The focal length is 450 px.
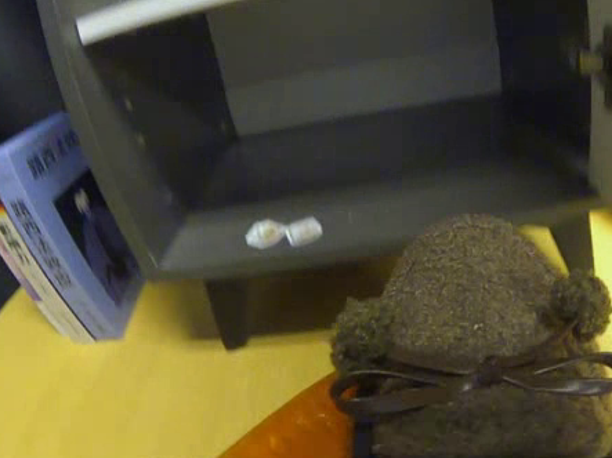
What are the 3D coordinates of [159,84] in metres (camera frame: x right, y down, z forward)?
(-0.139, -0.144, 0.381)

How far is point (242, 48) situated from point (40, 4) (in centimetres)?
32.8

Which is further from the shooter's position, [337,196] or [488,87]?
[488,87]

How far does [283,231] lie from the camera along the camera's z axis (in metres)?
0.356

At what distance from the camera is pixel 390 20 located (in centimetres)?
48.4

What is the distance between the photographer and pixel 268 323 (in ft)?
1.454

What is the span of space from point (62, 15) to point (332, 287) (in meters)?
0.371

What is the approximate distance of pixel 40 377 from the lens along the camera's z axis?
43.5 cm

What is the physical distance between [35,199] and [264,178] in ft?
0.771

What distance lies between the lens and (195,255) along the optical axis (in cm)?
35.7

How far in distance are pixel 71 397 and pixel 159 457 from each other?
0.147 m

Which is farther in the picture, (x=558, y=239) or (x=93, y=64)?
(x=558, y=239)

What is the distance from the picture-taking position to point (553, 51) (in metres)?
0.317

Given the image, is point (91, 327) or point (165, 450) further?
point (91, 327)

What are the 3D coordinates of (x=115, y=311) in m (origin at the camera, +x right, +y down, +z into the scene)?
(-0.221, 0.111, 0.482)

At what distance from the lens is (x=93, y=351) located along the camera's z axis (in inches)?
18.23

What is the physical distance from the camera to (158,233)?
362mm

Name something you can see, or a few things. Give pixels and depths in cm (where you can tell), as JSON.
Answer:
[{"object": "ribbon bow", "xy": [480, 378]}, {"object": "grey shoe cabinet", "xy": [104, 6]}, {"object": "blue-covered book", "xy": [55, 226], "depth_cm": 40.8}]
